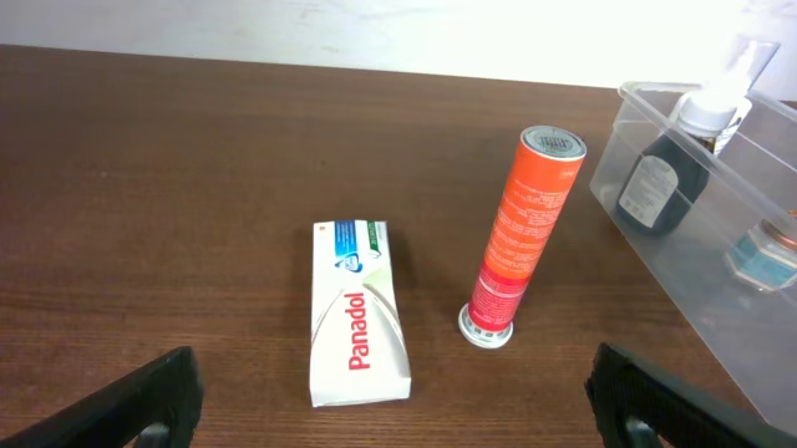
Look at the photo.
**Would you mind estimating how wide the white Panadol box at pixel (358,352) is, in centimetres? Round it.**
5 centimetres.

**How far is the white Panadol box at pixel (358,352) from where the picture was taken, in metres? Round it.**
0.21 metres.

